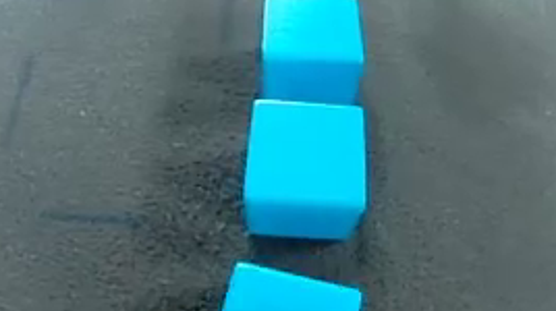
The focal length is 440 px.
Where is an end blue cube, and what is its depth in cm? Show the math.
Position in the image: (312, 54)
Edge pixels: (262, 47), (362, 47)
Span in pixels = 362 - 262 = 100 px
Actual span ≈ 3.0 cm
Distance = focal length * actual span / span in pixels = 440 * 3.0 / 100 = 13.2 cm
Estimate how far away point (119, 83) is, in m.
0.158
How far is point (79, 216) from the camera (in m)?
0.135
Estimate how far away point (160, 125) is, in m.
0.150
